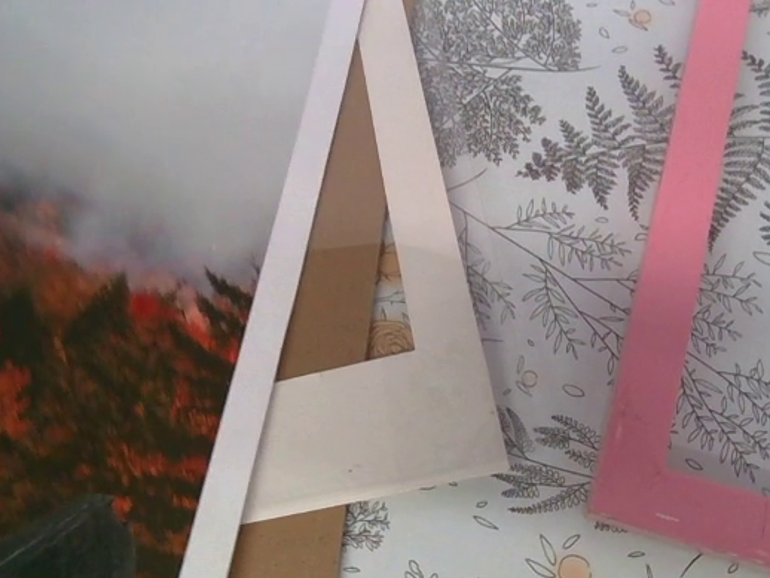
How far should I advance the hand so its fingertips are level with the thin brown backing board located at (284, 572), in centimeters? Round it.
The thin brown backing board located at (284, 572) is 9 centimeters ahead.
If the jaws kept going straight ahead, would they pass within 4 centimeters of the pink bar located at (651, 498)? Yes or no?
no
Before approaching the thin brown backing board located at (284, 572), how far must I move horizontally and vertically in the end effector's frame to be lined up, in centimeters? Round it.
Aligning the claw with the thin brown backing board located at (284, 572) in the gripper's own frame takes 5 centimeters left and 11 centimeters down.
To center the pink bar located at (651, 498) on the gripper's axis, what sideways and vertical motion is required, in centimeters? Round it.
The in-plane displacement from the gripper axis to the pink bar located at (651, 498) amounts to 7 centimeters right and 7 centimeters down.
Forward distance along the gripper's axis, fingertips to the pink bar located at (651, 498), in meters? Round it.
The pink bar located at (651, 498): 0.08 meters.
